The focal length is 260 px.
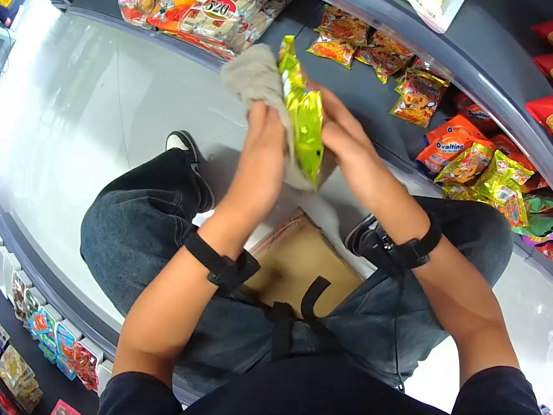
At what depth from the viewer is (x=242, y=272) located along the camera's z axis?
0.324 meters

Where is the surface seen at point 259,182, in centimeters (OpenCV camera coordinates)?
(-1.7, -2.4, 25.1)

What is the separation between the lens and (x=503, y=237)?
26.2 centimetres

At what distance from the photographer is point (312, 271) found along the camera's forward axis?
51.6 centimetres

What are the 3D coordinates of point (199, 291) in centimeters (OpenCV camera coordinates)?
(-8.8, 9.2, 26.6)

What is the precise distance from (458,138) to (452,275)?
38.6 centimetres

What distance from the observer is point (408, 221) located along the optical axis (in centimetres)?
25.3

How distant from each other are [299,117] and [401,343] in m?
0.377

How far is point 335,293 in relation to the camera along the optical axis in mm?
518

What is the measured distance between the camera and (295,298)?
528 mm

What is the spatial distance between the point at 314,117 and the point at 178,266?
20.6 centimetres

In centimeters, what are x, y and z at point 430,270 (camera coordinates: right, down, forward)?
(17.5, 7.6, 25.2)

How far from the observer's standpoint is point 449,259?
0.240 metres

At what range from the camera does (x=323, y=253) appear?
0.507 metres

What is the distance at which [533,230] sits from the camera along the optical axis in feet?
1.522

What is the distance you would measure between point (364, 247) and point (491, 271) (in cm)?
20.5
